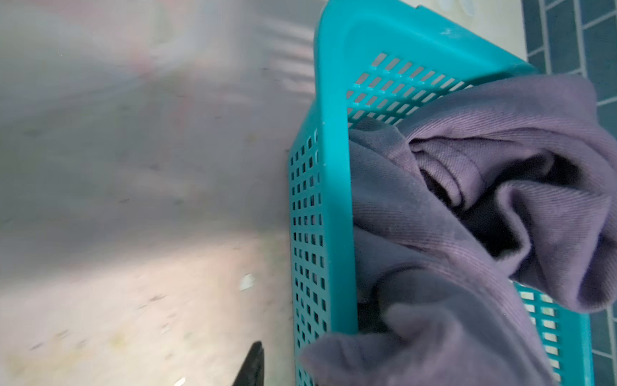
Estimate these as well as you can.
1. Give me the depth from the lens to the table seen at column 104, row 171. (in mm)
The camera is 137mm from the table seen at column 104, row 171.
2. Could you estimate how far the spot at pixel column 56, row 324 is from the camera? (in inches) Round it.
Around 5in.
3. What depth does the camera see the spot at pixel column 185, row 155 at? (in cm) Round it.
The spot at pixel column 185, row 155 sits about 16cm away.
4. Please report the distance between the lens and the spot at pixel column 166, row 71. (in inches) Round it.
The spot at pixel column 166, row 71 sits about 6in away.
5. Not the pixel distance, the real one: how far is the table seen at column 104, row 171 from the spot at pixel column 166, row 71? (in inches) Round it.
3in
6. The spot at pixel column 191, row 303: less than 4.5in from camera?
no
